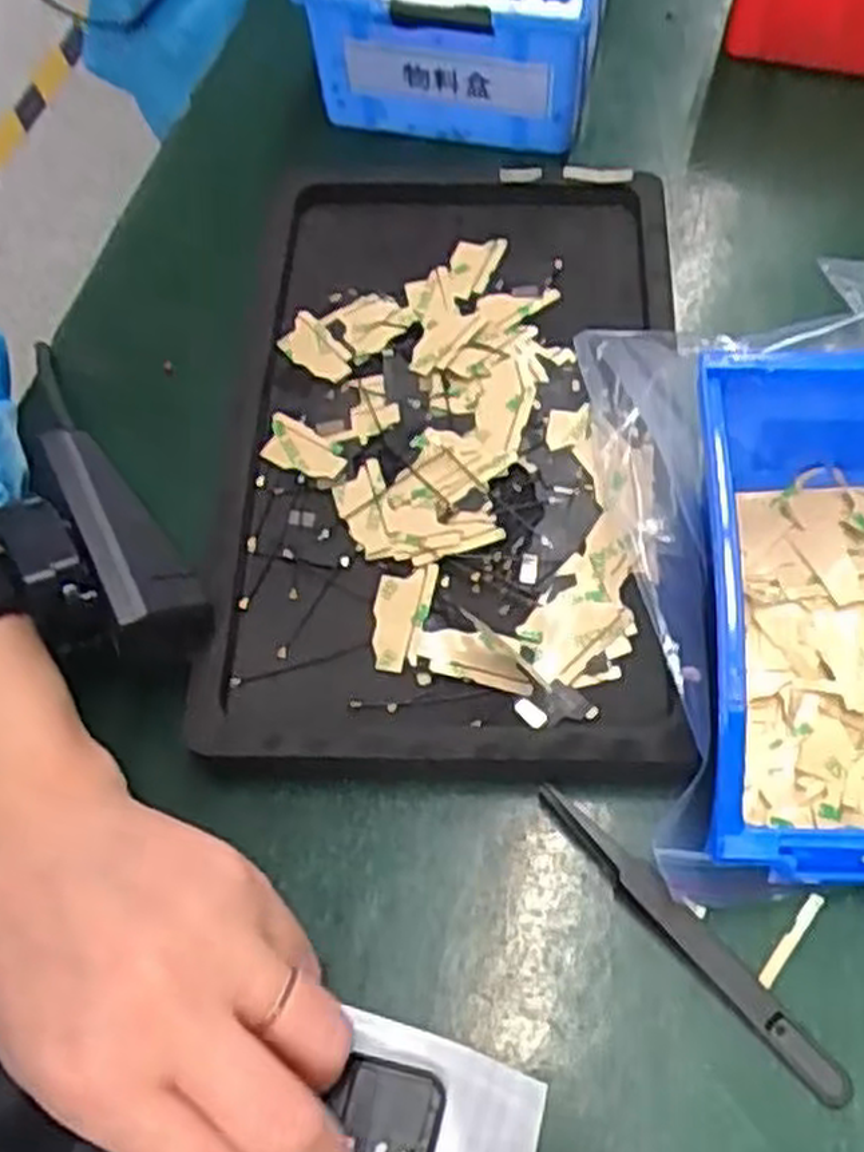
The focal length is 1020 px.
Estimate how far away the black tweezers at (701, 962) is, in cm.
28.7
